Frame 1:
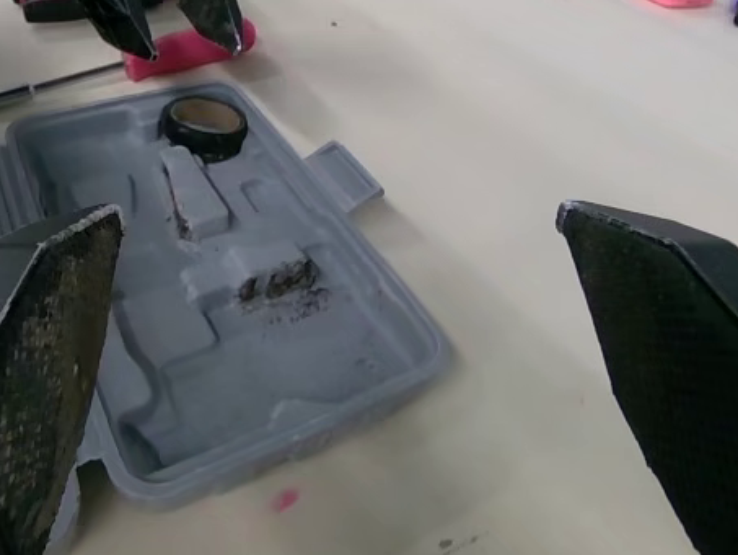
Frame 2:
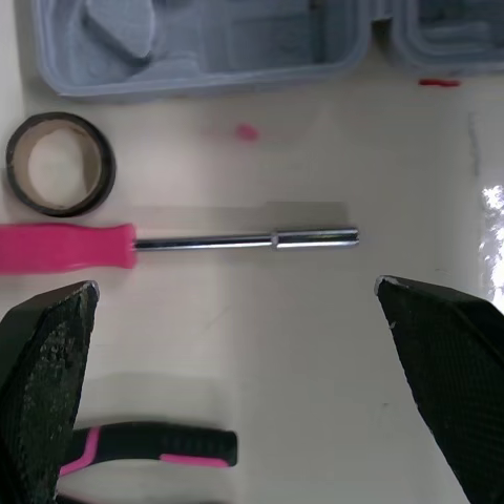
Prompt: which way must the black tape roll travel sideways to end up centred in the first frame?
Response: Right

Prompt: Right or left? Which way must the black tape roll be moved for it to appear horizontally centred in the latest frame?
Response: Right

